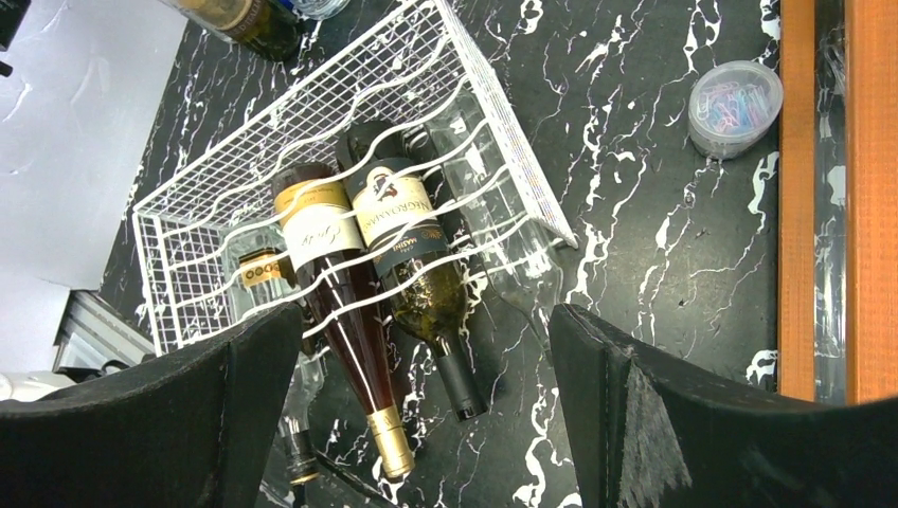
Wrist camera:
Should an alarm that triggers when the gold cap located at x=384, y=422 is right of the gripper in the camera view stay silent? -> Yes.
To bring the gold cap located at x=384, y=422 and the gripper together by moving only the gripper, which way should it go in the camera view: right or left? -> Left.
